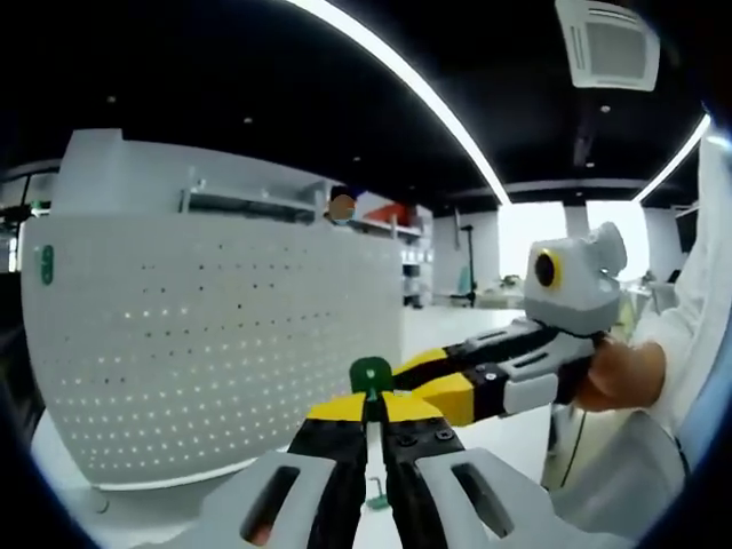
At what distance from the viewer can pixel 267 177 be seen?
2637 mm

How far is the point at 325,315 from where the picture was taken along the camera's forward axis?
0.391m

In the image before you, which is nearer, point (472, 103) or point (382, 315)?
point (382, 315)

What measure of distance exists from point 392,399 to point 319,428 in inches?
1.33

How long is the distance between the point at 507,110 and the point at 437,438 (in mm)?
3421

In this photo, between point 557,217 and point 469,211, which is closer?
point 557,217

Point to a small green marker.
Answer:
[47,264]

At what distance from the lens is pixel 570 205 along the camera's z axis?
3.850m

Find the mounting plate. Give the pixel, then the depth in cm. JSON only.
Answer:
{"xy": [173, 344], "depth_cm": 21.1}

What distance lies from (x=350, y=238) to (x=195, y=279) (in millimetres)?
274

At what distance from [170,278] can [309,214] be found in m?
2.796

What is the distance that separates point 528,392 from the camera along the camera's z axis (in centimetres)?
9.3

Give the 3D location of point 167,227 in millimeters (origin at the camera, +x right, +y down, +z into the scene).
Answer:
(-235, -61, 205)

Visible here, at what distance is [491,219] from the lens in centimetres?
510.8

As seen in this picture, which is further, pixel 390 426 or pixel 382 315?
pixel 382 315

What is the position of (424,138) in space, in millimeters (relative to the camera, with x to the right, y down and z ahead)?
(732, -1854, 2762)

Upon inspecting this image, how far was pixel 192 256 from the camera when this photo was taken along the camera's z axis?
23.3cm

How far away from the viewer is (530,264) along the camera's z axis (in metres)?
0.156

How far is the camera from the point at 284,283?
1.098ft
